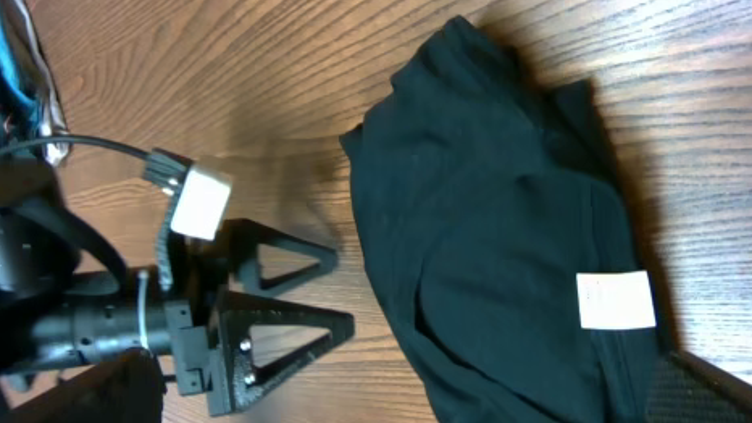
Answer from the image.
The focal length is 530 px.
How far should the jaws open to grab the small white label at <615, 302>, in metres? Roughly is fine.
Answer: roughly 0.03 metres
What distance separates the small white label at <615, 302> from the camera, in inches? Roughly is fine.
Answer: The depth is 10 inches.
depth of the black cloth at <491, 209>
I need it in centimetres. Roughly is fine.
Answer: Close to 28 centimetres.
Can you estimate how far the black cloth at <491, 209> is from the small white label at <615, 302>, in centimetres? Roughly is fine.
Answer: About 8 centimetres apart.
